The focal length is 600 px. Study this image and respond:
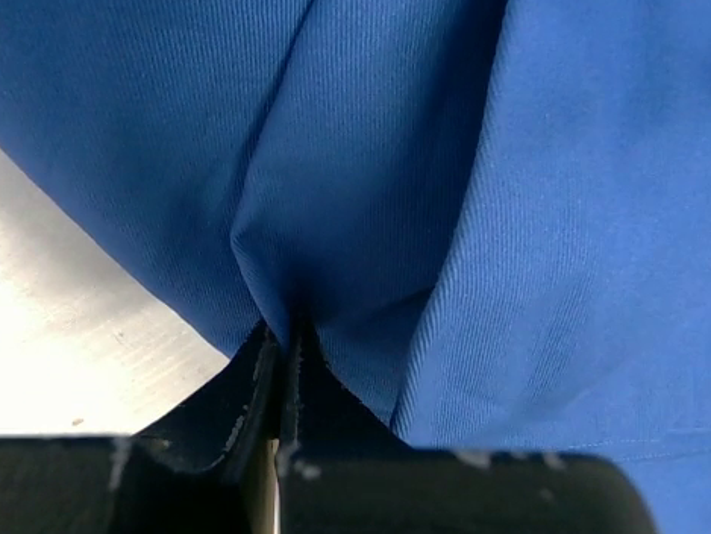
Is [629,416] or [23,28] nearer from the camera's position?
[23,28]

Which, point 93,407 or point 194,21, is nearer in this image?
point 194,21

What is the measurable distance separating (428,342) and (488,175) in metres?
0.038

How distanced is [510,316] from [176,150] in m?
0.083

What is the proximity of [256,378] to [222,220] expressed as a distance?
43mm

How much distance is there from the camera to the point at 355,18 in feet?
0.384

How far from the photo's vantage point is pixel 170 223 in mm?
128

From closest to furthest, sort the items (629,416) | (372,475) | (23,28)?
1. (372,475)
2. (23,28)
3. (629,416)

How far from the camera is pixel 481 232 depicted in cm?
12.9

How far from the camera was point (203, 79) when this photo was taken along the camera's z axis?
0.383 ft

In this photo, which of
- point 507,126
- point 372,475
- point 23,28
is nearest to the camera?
point 372,475

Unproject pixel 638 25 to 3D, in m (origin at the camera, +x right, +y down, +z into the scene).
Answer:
(0.068, -0.058, 0.146)

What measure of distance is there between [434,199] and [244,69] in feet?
0.168

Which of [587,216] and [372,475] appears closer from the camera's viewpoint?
[372,475]

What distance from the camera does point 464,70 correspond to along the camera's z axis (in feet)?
0.431

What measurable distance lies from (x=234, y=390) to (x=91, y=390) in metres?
0.086

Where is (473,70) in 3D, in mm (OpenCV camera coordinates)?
(26, -43, 132)

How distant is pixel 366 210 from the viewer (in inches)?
5.35

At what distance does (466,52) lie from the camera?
13.0cm

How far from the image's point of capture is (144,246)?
0.130 metres

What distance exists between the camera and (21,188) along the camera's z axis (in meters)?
0.125

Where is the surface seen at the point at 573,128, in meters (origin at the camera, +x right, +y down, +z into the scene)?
(0.050, -0.032, 0.141)

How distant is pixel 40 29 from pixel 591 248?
128mm
